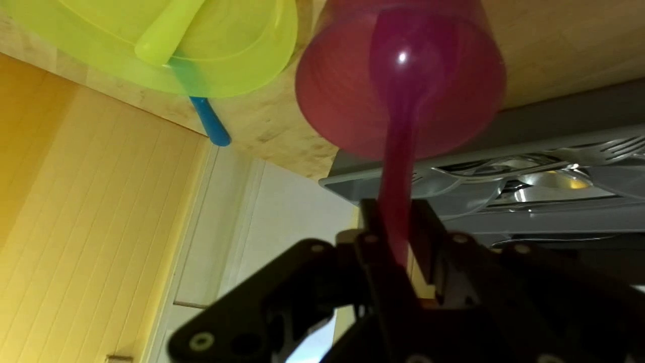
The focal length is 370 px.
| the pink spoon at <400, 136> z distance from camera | 0.16 m |
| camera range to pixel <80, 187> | 2.30 m |
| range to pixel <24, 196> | 2.13 m |
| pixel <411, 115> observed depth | 0.16 m |
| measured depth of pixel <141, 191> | 2.50 m |
